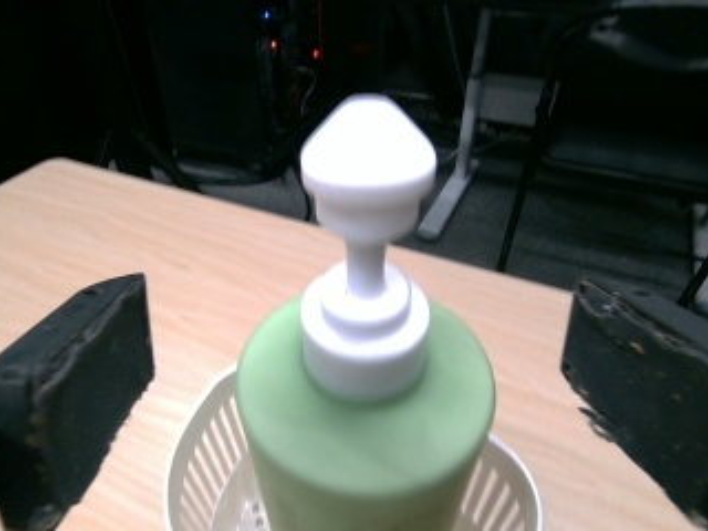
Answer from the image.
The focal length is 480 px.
Q1. Pixel (x=633, y=65) — depth?
A1. 98 cm

Q2. How much distance separates the camera from pixel (x=545, y=63)?
A2. 161 cm

Q3. How far back is pixel (x=113, y=151) relative to the basket at (x=198, y=470), as seen by the camera?
A3. 130 cm

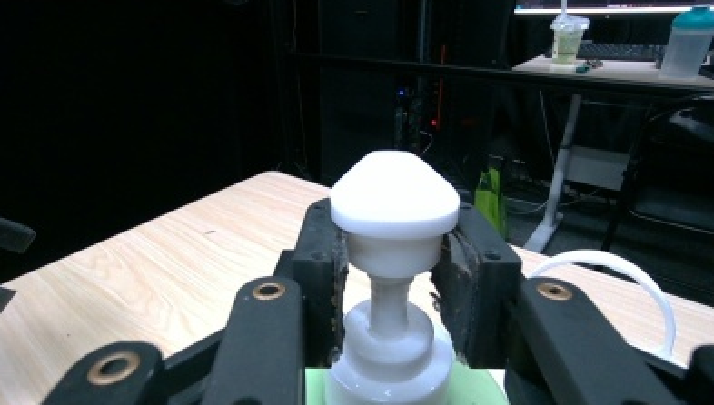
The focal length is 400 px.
Q4. The looped handle at (x=609, y=260) — depth?
A4. 24 cm

Q5. How much distance separates the camera from pixel (x=393, y=204)?
A5. 9 cm

